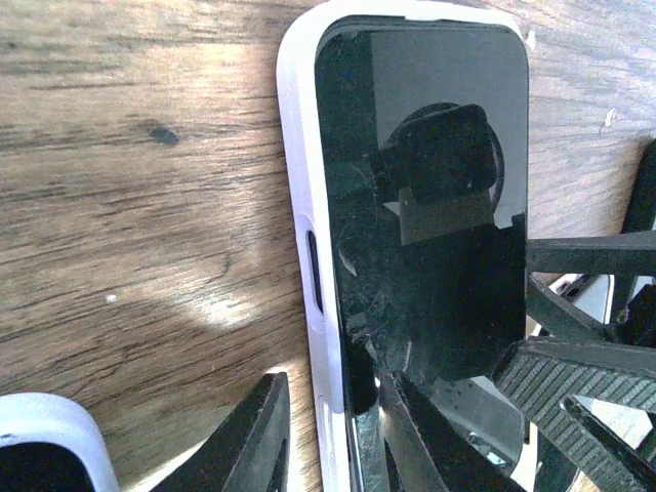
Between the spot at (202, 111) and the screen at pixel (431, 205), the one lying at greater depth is the screen at pixel (431, 205).
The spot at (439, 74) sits 9 cm from the camera.
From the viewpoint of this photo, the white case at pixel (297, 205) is 9 cm away.
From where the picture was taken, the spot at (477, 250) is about 11 cm away.
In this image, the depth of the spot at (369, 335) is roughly 10 cm.
